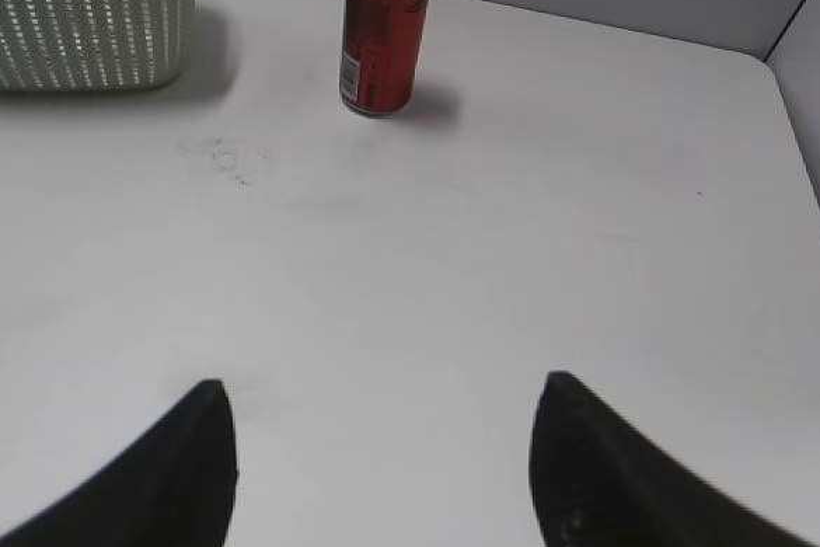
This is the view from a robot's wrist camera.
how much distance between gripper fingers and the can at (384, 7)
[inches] 14.9 in
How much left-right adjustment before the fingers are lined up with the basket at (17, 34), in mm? Left: 221 mm
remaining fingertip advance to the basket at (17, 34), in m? 0.359 m
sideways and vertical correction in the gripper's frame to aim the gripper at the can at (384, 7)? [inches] Right: 0.2 in, then up: 2.2 in
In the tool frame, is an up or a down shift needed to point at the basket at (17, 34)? Up
